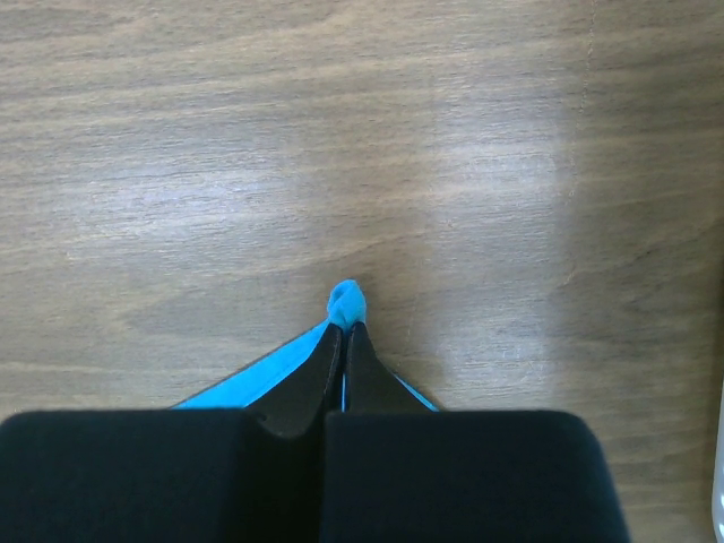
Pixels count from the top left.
Distance of the spot at <488, 174> from the lens? Use inches.
5.5 in

Distance of the spot at <251, 284> from the lens? Use inches.
6.0 in

camera to the spot at <520, 28> distance pls
Use inches.
5.2 in

Camera distance of the spot at <692, 139>? Use inches.
5.4 in

Depth of the spot at <647, 464> from the viewer? Use inches.
6.4 in

